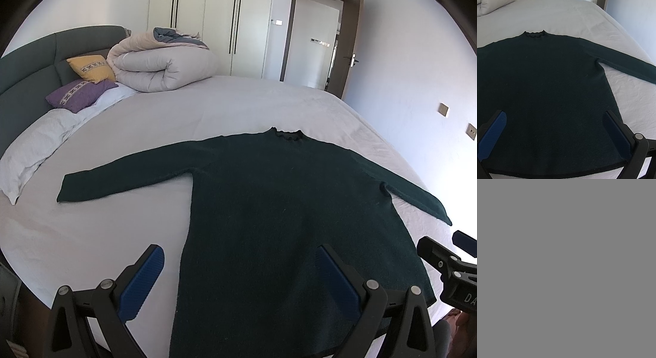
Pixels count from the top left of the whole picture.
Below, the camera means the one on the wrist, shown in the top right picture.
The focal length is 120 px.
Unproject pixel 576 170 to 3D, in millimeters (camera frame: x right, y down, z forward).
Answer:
(27, 188, 221)

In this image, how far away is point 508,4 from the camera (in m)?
0.988

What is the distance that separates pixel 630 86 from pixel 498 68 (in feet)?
1.615

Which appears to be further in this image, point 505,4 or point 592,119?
point 505,4

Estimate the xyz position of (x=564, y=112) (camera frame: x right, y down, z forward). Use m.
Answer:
(-0.005, 0.061, 0.305)

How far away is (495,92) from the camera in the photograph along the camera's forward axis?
0.979 feet

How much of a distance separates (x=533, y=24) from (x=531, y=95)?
51.6 centimetres

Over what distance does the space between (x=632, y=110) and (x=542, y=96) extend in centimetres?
29.3

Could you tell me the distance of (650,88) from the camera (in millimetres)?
415

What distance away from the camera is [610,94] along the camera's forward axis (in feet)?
1.202

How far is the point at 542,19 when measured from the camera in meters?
0.673

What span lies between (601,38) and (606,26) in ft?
0.764

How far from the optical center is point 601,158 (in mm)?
243

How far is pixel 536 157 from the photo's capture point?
0.227m

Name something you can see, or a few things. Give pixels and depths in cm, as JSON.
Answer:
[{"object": "dark green sweater", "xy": [538, 92], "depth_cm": 32.5}, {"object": "small ruffled collar", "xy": [535, 34], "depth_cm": 51.7}, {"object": "hem", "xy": [557, 175], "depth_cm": 20.8}, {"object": "bed", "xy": [633, 107], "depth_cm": 34.9}]

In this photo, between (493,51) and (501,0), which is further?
(501,0)

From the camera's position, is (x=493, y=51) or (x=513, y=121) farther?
(x=493, y=51)

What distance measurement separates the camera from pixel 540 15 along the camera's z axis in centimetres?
71.4
